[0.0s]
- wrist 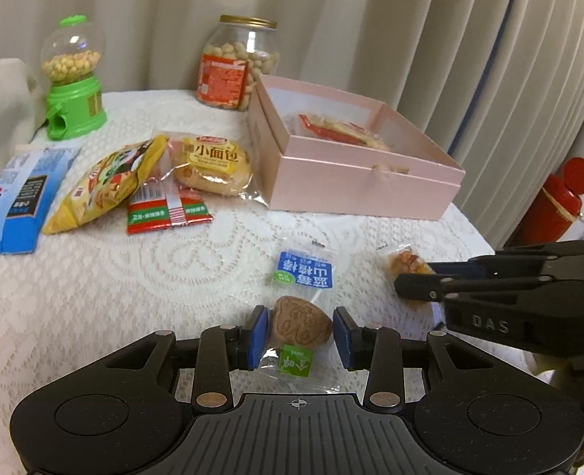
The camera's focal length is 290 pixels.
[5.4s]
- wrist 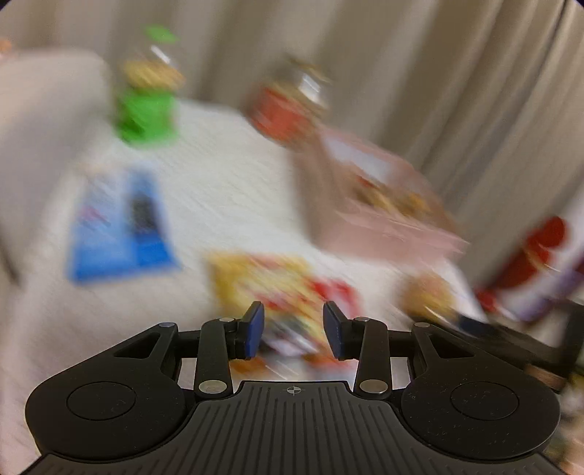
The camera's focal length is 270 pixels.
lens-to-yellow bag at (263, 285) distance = 20 centimeters
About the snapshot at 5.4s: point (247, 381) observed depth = 6 centimeters
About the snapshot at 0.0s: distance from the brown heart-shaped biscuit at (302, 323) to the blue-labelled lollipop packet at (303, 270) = 5 centimeters
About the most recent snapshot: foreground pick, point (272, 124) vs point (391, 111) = Point (272, 124)
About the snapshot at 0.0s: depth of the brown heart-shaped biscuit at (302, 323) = 14 centimeters
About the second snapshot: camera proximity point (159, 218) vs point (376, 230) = Point (159, 218)
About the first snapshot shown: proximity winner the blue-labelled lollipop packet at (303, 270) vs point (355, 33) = The blue-labelled lollipop packet at (303, 270)
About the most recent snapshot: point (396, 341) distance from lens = 9 centimeters
